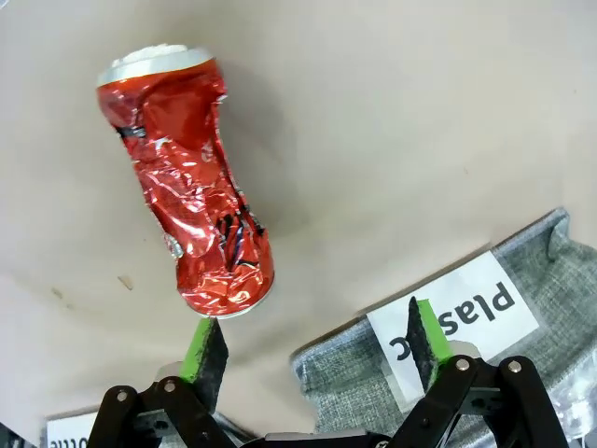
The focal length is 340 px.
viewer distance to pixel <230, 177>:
14.6 cm
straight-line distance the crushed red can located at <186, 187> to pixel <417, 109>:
13.2 cm
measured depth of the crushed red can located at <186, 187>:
13.8 cm
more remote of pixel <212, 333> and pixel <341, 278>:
Pixel <341, 278>
